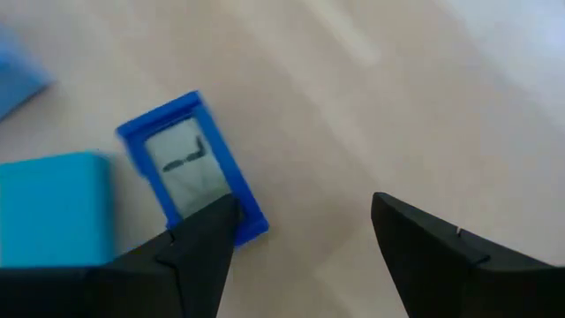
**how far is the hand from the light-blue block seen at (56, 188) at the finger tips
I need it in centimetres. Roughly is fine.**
9 cm

